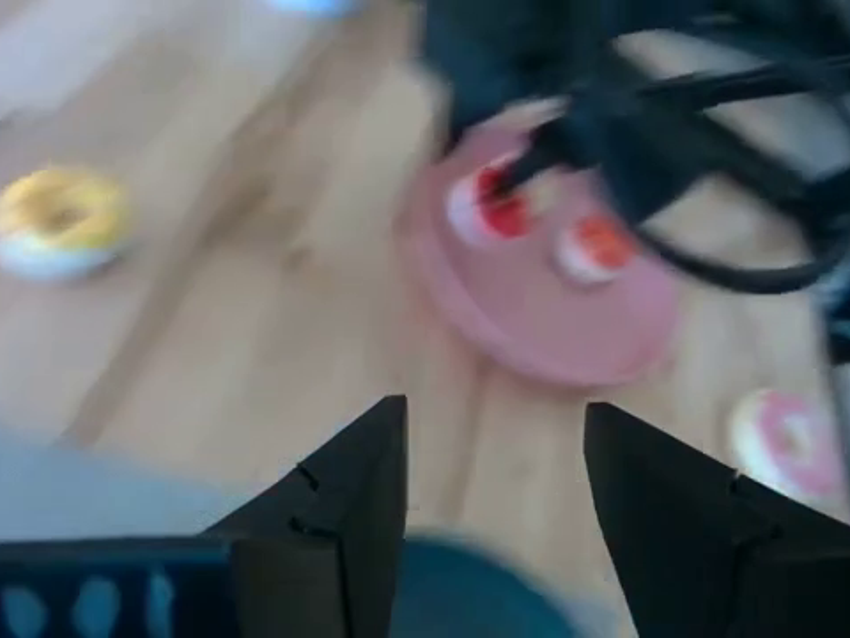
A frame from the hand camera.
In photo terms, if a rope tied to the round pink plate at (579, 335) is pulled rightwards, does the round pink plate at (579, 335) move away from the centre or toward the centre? away from the centre
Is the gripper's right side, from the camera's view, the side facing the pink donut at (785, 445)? yes
